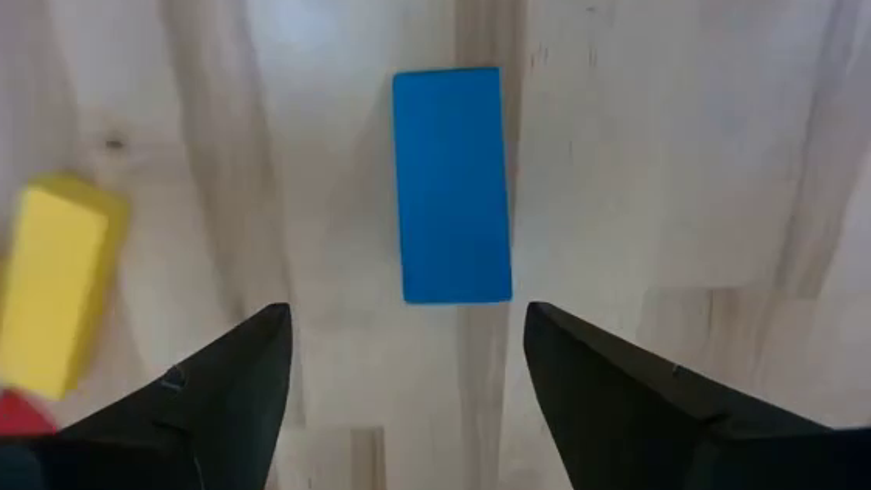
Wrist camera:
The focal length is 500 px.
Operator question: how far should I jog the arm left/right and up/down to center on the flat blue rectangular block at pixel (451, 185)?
right by 0.9 cm, up by 2.5 cm
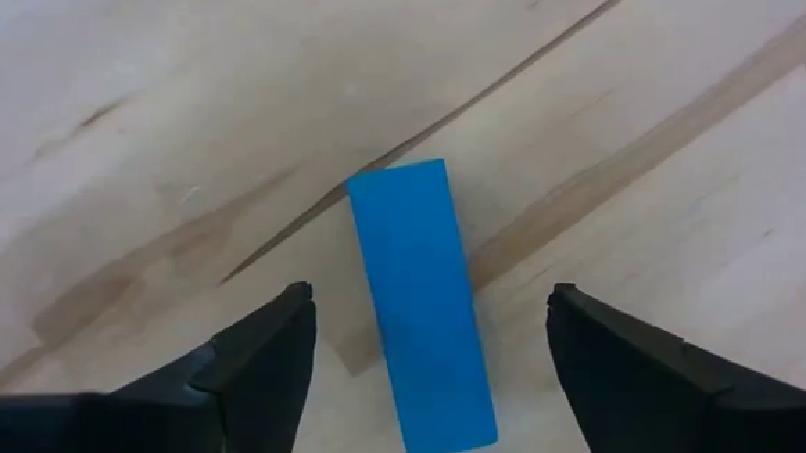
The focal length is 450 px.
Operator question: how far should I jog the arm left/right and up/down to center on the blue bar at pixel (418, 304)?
left by 0.4 cm, down by 0.1 cm
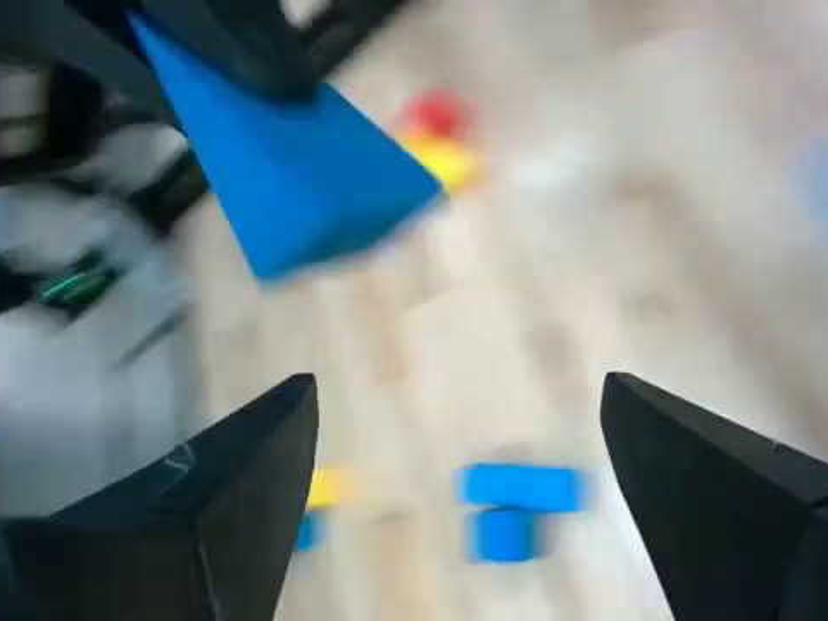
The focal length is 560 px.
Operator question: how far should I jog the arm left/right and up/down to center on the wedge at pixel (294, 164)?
left by 3.4 cm, up by 4.4 cm
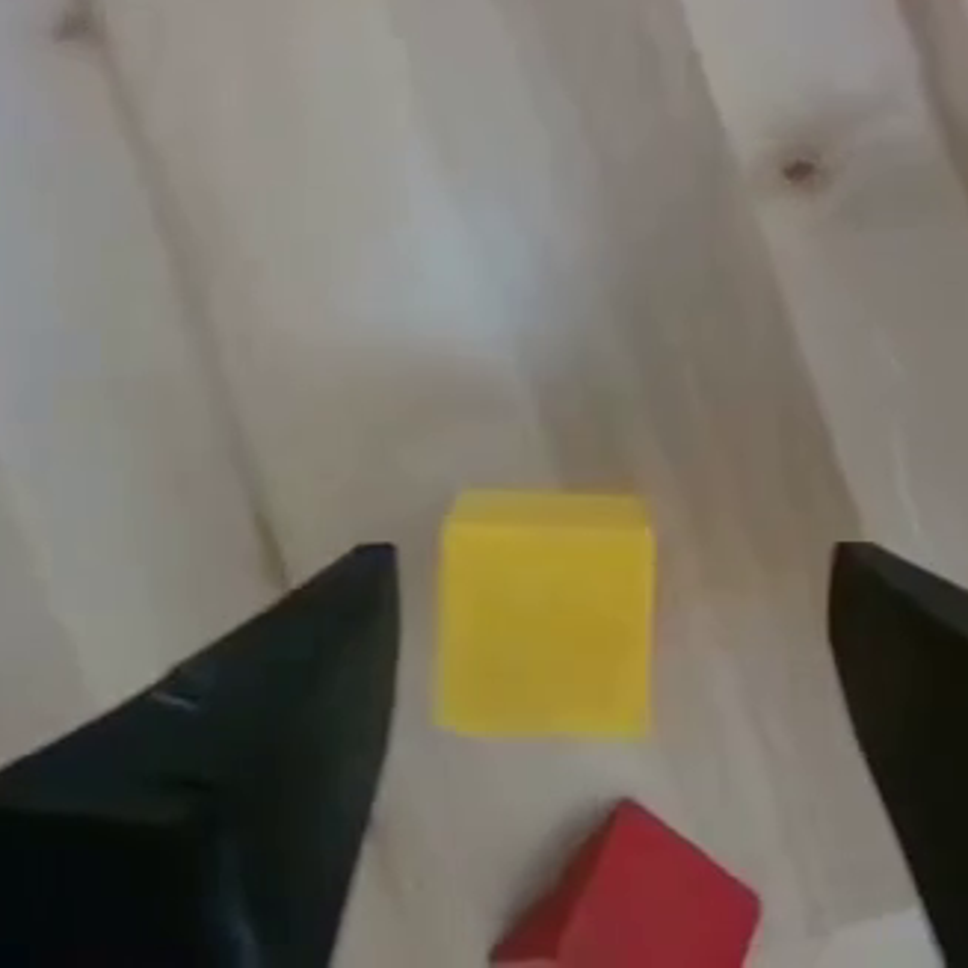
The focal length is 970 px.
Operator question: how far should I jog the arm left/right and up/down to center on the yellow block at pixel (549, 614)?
left by 1.0 cm, down by 1.4 cm
